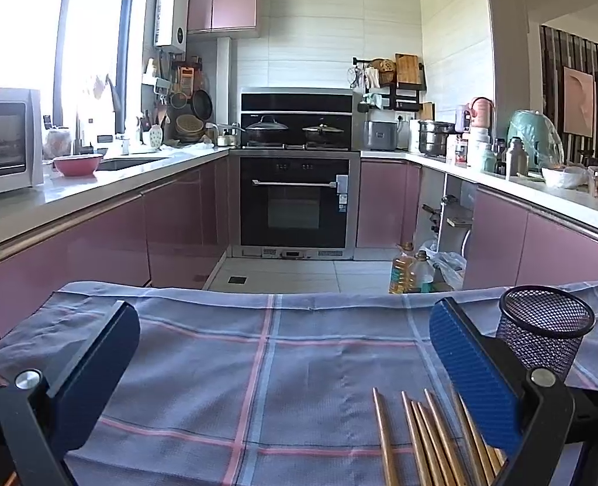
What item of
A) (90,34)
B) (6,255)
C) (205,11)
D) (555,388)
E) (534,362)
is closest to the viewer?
(555,388)

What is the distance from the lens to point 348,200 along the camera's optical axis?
2461 mm

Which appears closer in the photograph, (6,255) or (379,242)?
(6,255)

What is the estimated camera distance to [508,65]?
1552mm

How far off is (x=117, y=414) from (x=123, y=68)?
7.785 feet

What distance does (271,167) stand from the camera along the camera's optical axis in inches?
94.39

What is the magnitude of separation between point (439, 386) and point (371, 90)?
2.817 meters

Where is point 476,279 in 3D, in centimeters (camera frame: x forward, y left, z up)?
(142.8, -77.1, -17.6)

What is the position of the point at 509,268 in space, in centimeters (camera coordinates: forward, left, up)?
(114.2, -76.0, -11.0)

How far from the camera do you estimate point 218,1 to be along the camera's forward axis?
7.474ft

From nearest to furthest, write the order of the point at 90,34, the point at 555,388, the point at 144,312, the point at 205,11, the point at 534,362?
the point at 555,388
the point at 534,362
the point at 144,312
the point at 90,34
the point at 205,11

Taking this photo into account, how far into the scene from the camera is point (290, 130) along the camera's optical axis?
8.503 feet

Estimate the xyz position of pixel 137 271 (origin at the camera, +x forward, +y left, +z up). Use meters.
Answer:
(1.061, 0.511, -0.101)

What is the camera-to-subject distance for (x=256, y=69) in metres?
2.702

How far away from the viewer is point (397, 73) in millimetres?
2665

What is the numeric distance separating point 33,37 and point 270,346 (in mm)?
1660

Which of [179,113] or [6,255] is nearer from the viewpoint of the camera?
[6,255]

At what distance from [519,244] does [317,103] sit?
203.3 cm

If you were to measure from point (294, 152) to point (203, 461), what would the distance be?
2295 mm

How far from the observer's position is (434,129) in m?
2.056

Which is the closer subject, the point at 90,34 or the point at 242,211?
the point at 90,34

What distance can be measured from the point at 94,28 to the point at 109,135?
693 mm

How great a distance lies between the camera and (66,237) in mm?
665
